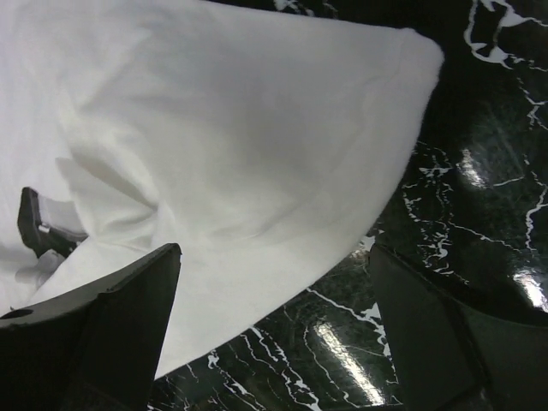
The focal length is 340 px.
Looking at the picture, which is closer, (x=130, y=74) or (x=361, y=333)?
(x=130, y=74)

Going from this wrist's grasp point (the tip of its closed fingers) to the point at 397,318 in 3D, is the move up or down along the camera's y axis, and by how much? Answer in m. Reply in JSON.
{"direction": "down", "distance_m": 0.018}

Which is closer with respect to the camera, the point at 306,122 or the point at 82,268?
the point at 306,122

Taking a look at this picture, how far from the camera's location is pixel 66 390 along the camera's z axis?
6.9 centimetres

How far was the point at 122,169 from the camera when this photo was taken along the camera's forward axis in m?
0.20

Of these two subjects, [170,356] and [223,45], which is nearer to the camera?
[223,45]

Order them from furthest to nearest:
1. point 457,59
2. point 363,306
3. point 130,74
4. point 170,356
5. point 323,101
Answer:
1. point 170,356
2. point 363,306
3. point 130,74
4. point 323,101
5. point 457,59

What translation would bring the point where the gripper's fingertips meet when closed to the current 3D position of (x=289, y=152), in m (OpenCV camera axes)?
(0.008, -0.048, 0.021)

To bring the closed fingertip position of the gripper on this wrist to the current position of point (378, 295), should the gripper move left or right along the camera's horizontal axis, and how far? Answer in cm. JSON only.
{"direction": "right", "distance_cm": 4.3}

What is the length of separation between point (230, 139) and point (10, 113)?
0.17 meters

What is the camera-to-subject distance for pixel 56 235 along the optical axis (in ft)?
0.93

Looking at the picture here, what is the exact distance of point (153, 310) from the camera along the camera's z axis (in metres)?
0.12

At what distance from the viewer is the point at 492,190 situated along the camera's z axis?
0.500ft

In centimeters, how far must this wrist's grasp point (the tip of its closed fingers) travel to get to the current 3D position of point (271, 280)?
7.0

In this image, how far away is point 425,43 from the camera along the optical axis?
0.13 meters

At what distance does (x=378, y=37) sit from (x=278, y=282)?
146 millimetres

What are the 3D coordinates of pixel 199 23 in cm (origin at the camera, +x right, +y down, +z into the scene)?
(-3.8, -8.9, 15.9)

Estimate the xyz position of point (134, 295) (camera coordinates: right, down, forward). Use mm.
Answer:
(-43, 26, 100)

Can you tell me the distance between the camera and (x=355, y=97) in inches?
5.83

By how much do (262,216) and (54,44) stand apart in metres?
0.16

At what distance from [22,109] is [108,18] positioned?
4.11 inches

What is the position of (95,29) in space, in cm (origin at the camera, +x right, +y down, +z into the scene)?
(-9.8, -9.7, 17.9)

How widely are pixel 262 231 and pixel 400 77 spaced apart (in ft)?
0.35

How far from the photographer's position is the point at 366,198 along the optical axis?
0.555 ft

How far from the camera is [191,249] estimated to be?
215 millimetres

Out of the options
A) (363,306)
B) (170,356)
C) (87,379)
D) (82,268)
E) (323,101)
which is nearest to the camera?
(87,379)
